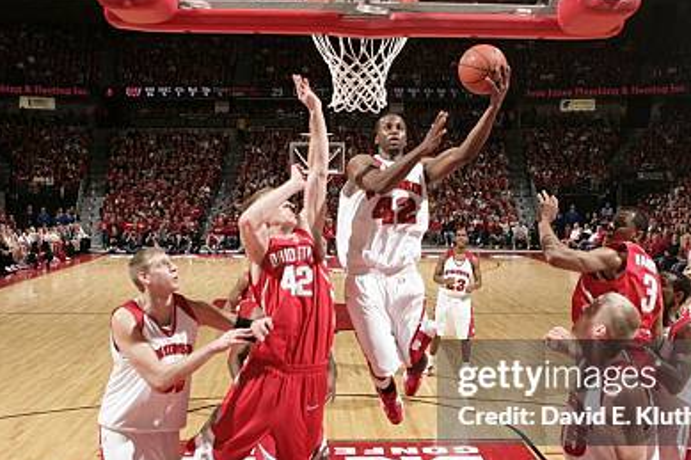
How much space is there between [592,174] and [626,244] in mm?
28771

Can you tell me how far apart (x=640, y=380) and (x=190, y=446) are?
2.34 m

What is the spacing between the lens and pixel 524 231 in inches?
1151

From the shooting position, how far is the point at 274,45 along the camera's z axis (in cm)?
3504

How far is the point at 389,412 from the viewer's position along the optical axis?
189 inches

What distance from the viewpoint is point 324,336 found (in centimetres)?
416

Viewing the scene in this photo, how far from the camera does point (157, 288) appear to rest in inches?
153

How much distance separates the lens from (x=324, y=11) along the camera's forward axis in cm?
556

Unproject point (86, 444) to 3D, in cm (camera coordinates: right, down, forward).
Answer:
(-227, 188, 713)

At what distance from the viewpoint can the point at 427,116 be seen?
34.7 m

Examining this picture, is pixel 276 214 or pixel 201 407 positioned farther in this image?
pixel 201 407

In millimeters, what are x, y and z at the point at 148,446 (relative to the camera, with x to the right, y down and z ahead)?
(-958, 1053, 3956)

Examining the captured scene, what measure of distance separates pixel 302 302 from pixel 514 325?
9.81 metres

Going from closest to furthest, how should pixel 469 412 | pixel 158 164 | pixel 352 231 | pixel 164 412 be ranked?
1. pixel 164 412
2. pixel 352 231
3. pixel 469 412
4. pixel 158 164

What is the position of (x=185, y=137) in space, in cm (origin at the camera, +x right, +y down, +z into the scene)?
(-649, -374, 3372)

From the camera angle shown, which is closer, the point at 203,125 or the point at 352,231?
the point at 352,231

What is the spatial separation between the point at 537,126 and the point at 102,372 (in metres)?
28.3

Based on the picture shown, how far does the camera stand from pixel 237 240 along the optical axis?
92.9 feet

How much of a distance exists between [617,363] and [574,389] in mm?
290

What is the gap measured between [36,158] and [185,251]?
8439 millimetres

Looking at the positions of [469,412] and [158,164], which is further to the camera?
[158,164]

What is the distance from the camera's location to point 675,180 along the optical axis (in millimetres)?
29576

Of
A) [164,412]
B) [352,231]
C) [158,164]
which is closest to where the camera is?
[164,412]
